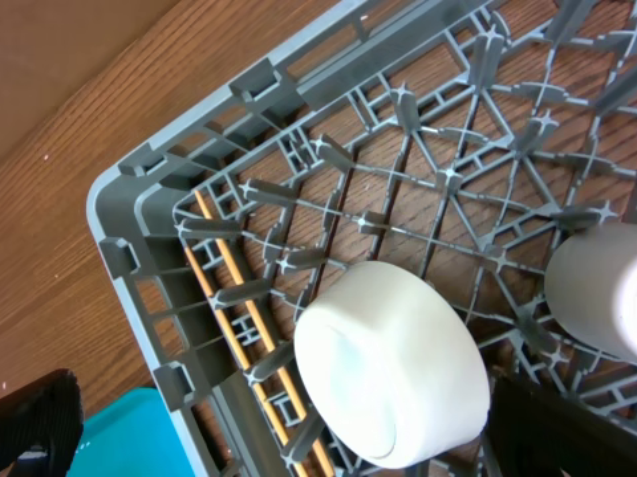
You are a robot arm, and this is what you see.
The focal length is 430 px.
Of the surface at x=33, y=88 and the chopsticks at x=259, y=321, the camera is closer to the chopsticks at x=259, y=321.
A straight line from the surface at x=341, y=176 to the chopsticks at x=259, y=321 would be 12.7 cm long.
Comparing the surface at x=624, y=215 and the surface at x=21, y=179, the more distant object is the surface at x=21, y=179.
